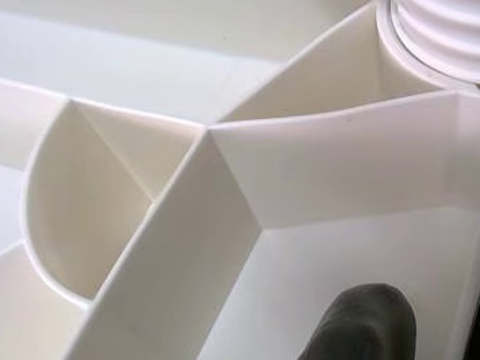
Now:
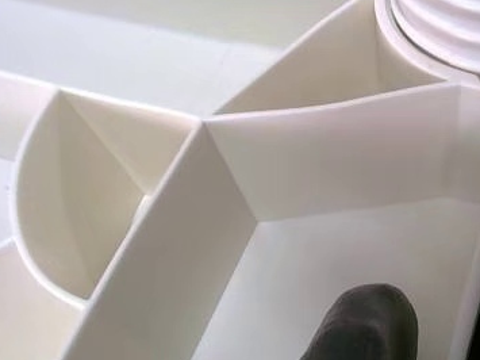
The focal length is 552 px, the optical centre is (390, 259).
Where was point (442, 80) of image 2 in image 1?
[441, 89]
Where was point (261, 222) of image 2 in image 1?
[265, 230]
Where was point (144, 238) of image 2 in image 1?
[147, 241]
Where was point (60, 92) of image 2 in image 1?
[71, 102]
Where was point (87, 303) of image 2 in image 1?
[92, 303]
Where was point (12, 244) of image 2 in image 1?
[21, 247]
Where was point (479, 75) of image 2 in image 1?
[476, 84]
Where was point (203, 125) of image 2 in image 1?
[208, 132]
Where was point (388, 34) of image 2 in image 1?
[389, 45]
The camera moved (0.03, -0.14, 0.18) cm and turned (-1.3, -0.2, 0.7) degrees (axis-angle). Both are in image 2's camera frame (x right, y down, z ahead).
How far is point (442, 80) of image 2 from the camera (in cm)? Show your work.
In image 1: (441, 89)
Lens distortion: small
With the camera's turn undone = (441, 89) rotated by (1.3, 0.2, -0.7) degrees = (441, 75)
Shift in y = 75 − 80 = -5 px, too small to triangulate
Estimated depth ≈ 10.4 cm
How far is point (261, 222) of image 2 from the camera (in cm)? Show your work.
In image 1: (265, 230)
Lens distortion: small
With the camera's turn undone = (265, 230) rotated by (1.3, 0.2, -0.7) degrees = (266, 219)
Shift in x = 266 − 261 = 5 px, too small to triangulate
Estimated depth ≈ 14.2 cm
